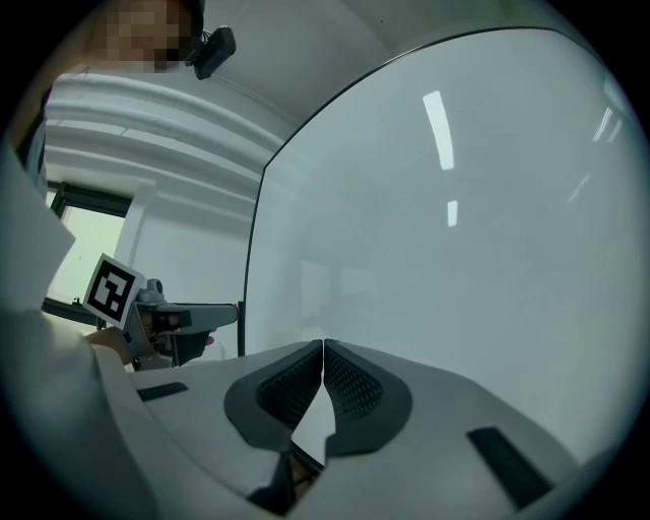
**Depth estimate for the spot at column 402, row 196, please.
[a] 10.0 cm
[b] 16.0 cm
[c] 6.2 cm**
[b] 16.0 cm

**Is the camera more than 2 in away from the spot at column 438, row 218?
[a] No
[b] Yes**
[b] Yes

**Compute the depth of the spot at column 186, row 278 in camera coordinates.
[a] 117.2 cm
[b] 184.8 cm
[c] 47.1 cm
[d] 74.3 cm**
[d] 74.3 cm

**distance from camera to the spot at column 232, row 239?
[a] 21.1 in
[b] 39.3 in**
[b] 39.3 in

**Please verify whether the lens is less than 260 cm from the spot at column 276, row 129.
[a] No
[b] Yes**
[b] Yes

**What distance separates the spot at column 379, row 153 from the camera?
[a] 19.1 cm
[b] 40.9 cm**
[a] 19.1 cm

